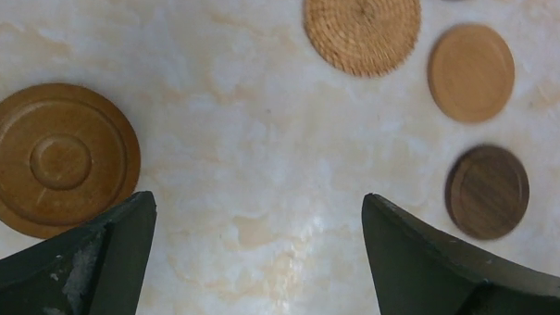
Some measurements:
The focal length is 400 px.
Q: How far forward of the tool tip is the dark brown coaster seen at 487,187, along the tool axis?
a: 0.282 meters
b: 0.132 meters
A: b
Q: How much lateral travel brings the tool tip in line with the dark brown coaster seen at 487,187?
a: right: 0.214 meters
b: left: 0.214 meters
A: a
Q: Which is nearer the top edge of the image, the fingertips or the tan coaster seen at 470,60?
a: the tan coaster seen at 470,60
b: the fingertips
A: a
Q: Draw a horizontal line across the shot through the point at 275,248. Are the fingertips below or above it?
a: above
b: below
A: a
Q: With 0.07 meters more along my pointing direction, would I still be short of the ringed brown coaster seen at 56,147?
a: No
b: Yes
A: b
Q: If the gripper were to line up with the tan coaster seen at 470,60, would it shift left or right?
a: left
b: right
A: b
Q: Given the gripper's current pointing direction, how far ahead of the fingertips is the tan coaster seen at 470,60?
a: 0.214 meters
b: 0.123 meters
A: a
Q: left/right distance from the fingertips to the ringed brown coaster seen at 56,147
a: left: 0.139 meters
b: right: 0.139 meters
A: a
